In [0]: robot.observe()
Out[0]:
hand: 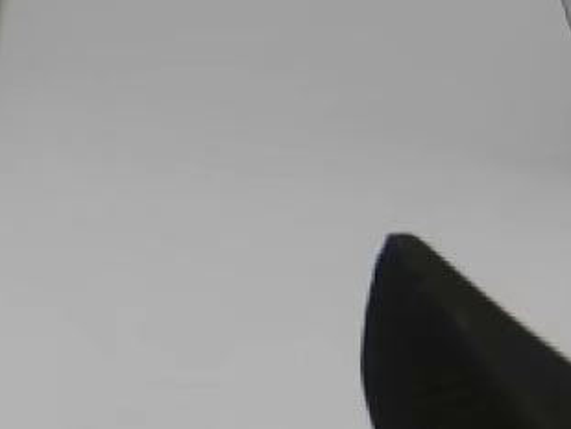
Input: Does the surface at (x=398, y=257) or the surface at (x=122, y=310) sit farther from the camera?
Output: The surface at (x=122, y=310).
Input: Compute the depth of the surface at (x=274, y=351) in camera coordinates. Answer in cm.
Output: Around 36.5 cm.
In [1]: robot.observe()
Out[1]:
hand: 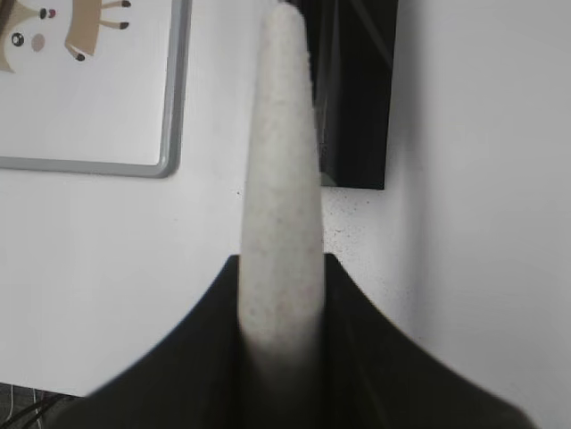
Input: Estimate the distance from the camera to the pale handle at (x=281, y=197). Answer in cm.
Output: Around 9.0 cm.
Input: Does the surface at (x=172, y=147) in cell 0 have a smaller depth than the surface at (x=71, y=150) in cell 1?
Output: No.
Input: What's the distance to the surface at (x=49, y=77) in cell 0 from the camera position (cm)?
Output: Around 40.9 cm.
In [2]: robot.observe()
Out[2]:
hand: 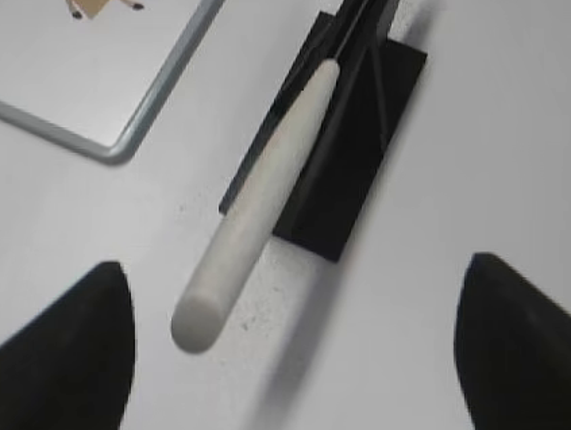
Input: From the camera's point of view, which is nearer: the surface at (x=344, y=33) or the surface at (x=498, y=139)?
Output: The surface at (x=344, y=33).
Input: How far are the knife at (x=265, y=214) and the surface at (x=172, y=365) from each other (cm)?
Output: Around 15.8 cm.
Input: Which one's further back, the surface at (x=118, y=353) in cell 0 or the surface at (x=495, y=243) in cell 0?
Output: The surface at (x=495, y=243) in cell 0.
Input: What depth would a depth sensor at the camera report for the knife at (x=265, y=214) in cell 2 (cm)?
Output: Around 24.4 cm.
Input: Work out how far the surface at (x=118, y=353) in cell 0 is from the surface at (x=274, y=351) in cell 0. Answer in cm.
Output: Around 6.1 cm.
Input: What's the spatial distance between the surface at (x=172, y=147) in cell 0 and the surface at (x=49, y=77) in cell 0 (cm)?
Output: Around 6.8 cm.
